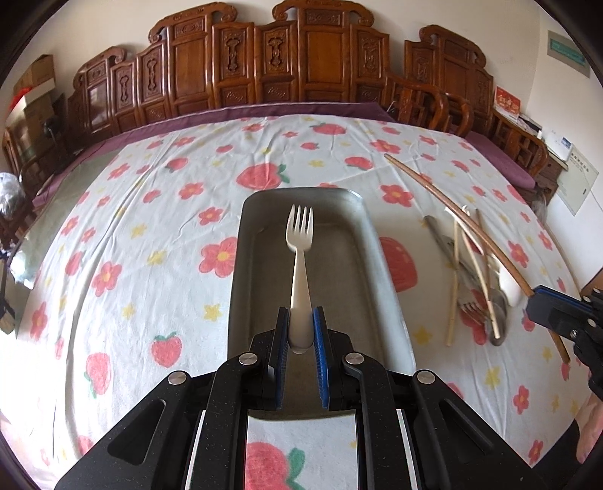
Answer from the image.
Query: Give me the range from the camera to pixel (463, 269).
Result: about 0.243 m
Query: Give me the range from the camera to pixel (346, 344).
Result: about 0.092 m
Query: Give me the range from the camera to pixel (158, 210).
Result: about 0.300 m
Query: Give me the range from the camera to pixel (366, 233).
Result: about 0.223 m
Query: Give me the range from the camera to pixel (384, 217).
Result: about 0.294 m
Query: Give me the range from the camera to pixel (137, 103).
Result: about 0.874 m
